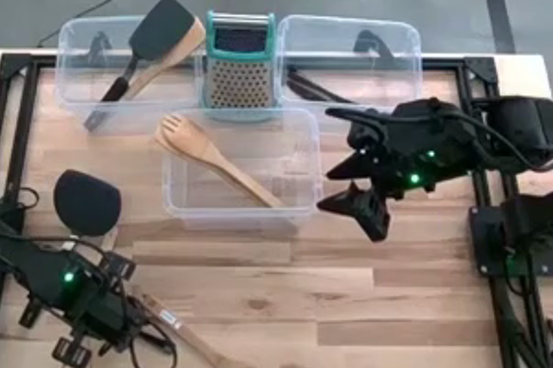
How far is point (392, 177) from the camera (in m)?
0.70
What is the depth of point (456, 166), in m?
0.65
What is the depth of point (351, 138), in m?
0.69
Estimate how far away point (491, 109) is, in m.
0.65
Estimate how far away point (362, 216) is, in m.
0.66
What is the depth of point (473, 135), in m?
0.62
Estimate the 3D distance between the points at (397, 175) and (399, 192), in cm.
3.2
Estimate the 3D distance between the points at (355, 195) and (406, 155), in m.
0.08
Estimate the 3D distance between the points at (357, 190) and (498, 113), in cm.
17.4
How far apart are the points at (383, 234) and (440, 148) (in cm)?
12.7
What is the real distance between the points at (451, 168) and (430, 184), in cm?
4.0
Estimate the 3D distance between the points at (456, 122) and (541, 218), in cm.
39.8
